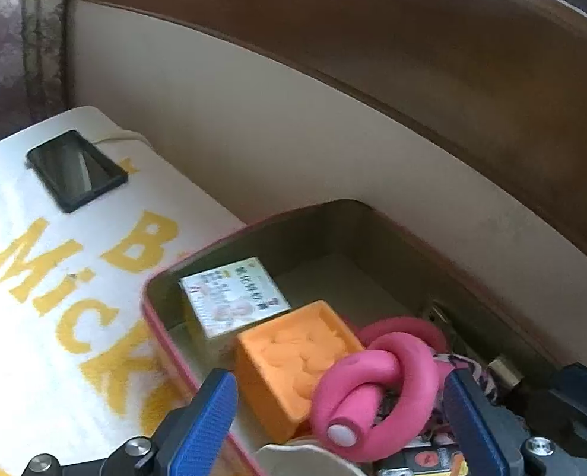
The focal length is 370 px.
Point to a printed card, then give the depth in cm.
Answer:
[234,296], 19.9 cm

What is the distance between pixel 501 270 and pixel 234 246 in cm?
17.3

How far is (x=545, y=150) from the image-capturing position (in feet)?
0.514

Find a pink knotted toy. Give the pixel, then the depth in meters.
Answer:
(377, 394), 0.135 meters

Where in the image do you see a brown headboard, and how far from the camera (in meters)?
(513, 68), 0.151 meters

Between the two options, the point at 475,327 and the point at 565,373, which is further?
the point at 475,327

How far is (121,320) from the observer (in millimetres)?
229

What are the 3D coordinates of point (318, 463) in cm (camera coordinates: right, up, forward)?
(0.8, -9.0, 12.6)

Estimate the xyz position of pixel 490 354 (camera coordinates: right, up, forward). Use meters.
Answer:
(0.138, -0.081, 0.220)

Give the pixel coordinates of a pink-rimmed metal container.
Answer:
(155,317)

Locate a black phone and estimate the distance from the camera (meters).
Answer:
(77, 169), 0.344 meters

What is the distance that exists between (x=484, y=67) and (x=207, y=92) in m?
0.271

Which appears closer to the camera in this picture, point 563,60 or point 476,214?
point 563,60

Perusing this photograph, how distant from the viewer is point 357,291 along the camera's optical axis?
0.277 meters

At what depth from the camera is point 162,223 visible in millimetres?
307

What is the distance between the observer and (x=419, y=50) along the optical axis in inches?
7.29

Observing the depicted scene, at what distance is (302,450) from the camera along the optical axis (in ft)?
0.422

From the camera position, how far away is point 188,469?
71 mm

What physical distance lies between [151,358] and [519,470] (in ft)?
0.694

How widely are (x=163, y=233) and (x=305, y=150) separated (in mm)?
136

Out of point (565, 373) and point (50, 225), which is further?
point (50, 225)

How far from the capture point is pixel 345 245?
293 millimetres
